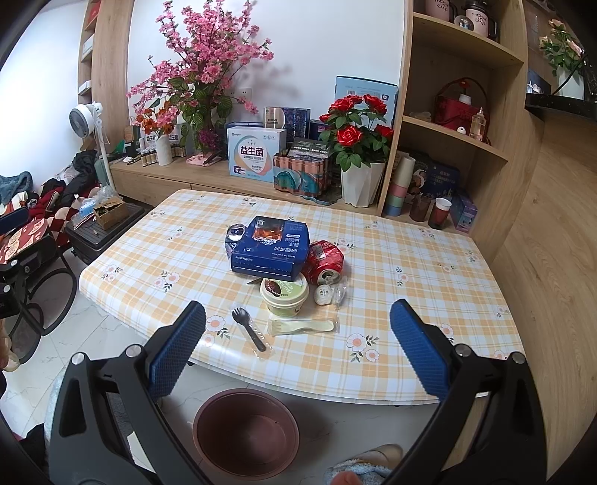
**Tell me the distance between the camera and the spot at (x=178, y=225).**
I'd say 0.645 m.

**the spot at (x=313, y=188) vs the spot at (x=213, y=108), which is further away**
It's the spot at (x=213, y=108).

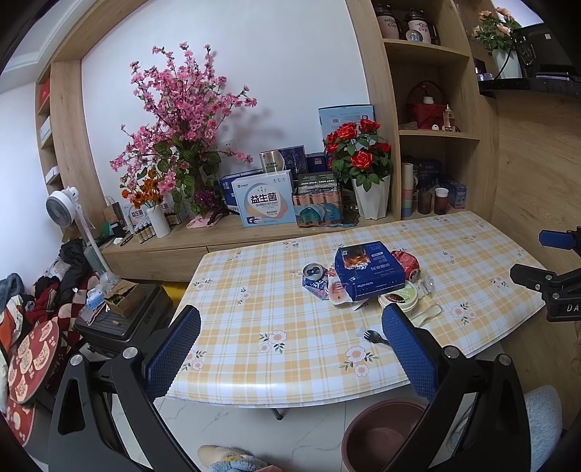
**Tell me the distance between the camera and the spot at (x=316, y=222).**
I'd say 0.941 m.

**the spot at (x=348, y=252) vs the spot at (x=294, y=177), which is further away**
It's the spot at (x=294, y=177).

